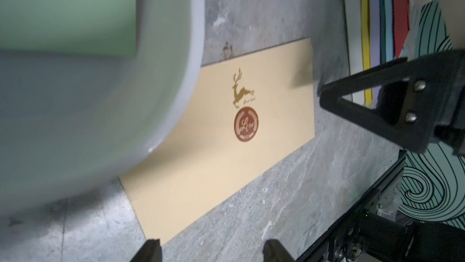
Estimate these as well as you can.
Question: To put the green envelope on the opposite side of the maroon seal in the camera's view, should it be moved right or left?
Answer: right

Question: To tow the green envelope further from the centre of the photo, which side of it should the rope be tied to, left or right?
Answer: left

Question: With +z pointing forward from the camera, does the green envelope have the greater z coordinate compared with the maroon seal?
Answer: no

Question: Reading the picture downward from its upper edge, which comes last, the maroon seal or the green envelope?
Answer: the maroon seal

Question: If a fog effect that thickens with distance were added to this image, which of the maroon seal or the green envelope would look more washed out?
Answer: the maroon seal

